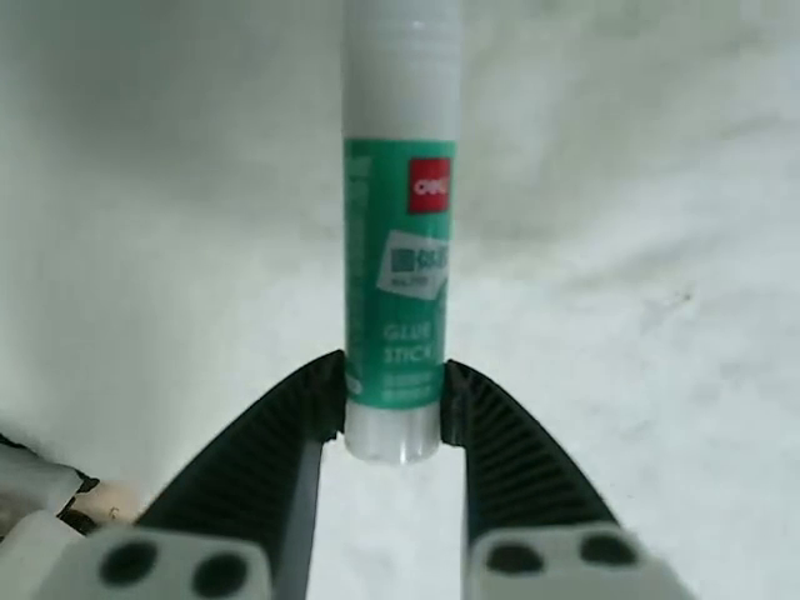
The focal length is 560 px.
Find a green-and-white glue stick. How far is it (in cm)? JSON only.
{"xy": [401, 56], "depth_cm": 9.7}
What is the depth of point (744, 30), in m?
0.110
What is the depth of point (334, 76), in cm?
12.8
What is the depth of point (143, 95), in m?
0.135
